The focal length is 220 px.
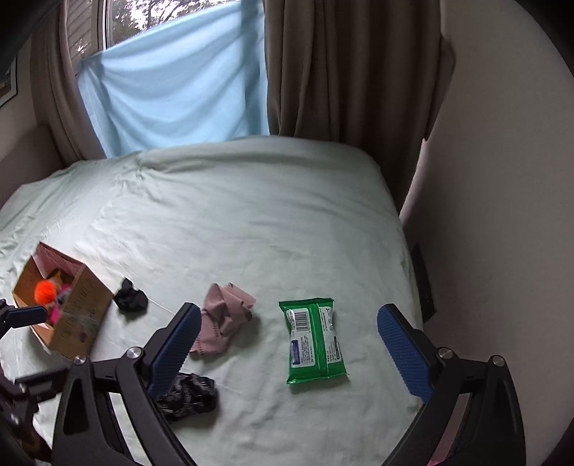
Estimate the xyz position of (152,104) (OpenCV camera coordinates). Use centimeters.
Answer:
(-66.8, -69.7, 77.7)

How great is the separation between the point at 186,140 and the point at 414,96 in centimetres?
99.8

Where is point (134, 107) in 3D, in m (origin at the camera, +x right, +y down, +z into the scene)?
(-0.799, -0.723, 0.779)

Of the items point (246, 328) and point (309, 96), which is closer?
point (246, 328)

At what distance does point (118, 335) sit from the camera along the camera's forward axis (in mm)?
272

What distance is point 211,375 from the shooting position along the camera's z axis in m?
0.24

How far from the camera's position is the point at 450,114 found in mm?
392

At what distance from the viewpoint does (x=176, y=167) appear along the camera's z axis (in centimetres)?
59.7

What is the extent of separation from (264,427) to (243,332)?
0.14m

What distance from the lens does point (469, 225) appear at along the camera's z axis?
360 millimetres

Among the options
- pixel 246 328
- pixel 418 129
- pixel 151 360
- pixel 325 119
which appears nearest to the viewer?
pixel 151 360

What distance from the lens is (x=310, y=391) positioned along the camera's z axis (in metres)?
0.23

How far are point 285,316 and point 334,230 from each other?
202mm

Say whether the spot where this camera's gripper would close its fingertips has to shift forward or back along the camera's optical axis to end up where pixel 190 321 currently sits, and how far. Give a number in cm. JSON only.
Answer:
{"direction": "back", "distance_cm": 2.8}

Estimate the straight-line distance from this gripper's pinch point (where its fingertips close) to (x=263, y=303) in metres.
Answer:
0.20

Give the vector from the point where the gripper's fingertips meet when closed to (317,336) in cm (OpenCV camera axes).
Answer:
(3.7, 7.5, 12.3)

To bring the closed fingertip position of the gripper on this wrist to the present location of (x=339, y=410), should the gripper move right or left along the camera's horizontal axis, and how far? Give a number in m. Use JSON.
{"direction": "right", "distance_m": 0.063}

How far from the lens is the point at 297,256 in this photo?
1.239ft

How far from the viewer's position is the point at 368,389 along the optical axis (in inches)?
8.79

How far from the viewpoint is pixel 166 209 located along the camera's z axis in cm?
48.0

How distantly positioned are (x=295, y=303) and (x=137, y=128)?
124.0 centimetres

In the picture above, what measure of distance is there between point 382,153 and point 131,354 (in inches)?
32.53

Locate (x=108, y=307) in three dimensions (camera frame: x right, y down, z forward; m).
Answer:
(-0.342, 0.120, 0.307)

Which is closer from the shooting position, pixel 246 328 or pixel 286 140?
pixel 246 328

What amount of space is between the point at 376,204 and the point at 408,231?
0.34 m

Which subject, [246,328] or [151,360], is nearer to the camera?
[151,360]

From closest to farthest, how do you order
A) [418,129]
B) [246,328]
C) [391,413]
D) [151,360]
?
[151,360], [391,413], [246,328], [418,129]
